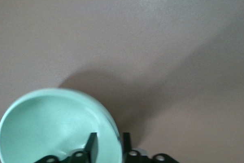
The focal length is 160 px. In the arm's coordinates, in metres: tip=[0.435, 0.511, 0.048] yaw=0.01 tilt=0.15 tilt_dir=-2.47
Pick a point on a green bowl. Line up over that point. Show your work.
Green bowl: at (46, 131)
Where the gripper would land: (112, 133)
Gap right in the picture ≈ -0.079 m
Gap up in the picture ≈ -0.002 m
Picture right, in the arm's axes = (cos(yaw), sin(yaw)) = (cos(0.01), sin(0.01)) = (1.000, 0.010)
Picture up, in the arm's axes = (-sin(yaw), cos(yaw)) = (-0.010, 1.000)
Move = gap right × picture right + gap up × picture up = -0.079 × (1.000, 0.010) + (-0.002) × (-0.010, 1.000) = (-0.079, -0.003) m
Goal = tip + move = (0.435, 0.511) + (-0.079, -0.003) = (0.356, 0.508) m
Length of the move = √((-0.079)² + (-0.003)²) = 0.079 m
Lined up before the move (within 0.02 m)? 0.079 ≥ 0.02, so no
